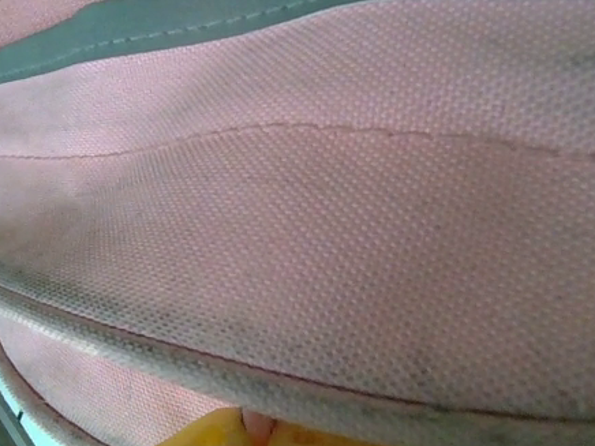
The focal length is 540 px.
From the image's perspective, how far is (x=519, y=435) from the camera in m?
0.064

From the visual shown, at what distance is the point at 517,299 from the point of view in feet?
0.233

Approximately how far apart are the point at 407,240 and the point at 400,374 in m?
0.018

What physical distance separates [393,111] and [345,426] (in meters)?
0.046

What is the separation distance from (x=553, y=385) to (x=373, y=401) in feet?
0.070

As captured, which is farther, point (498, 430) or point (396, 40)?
point (396, 40)

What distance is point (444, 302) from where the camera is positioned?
73 mm

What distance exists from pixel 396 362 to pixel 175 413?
48 millimetres

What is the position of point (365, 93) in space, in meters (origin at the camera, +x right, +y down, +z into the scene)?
(0.010, -0.020, 0.087)

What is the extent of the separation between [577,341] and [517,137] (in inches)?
1.10

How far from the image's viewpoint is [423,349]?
71 mm

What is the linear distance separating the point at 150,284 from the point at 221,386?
0.023 m

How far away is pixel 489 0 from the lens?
0.272 ft

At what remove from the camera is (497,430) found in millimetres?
64

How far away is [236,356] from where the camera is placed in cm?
7.6

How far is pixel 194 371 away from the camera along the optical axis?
7.6 centimetres

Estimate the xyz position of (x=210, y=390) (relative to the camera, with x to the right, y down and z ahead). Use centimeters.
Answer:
(-1.2, 2.4, 7.5)

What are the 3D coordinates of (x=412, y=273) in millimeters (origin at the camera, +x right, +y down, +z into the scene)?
(16, 7, 75)

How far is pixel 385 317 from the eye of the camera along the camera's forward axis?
74 mm
